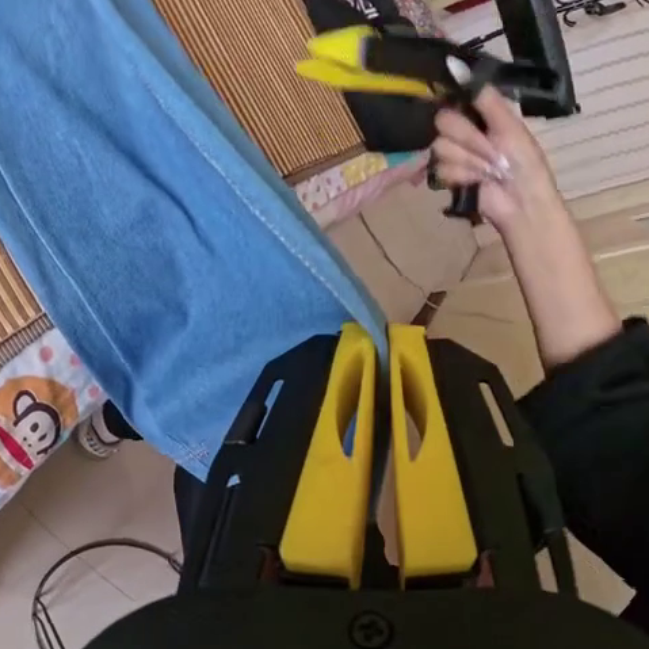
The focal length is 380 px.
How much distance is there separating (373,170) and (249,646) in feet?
1.740

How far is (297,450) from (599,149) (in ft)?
7.387

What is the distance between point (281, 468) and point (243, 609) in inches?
1.26

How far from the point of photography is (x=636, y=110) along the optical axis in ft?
4.325

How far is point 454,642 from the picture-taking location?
0.041m

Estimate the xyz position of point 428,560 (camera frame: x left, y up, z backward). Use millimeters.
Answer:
(-17, -42, -58)

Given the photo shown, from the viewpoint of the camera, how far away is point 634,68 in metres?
1.205

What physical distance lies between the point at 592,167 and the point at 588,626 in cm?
227.6

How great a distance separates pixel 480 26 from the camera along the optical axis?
1470 millimetres

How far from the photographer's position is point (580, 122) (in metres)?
1.522

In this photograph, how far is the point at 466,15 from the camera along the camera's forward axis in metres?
1.468

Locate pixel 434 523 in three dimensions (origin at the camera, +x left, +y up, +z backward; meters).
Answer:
(-0.020, -0.038, -0.064)

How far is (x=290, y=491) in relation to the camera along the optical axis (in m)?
0.073

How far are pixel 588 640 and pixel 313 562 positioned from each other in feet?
0.157

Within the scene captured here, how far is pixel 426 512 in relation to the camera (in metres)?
0.066

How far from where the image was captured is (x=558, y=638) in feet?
0.121

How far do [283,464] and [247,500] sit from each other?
0.011m

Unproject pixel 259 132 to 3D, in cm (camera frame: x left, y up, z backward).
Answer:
(6.4, 17.4, -32.5)
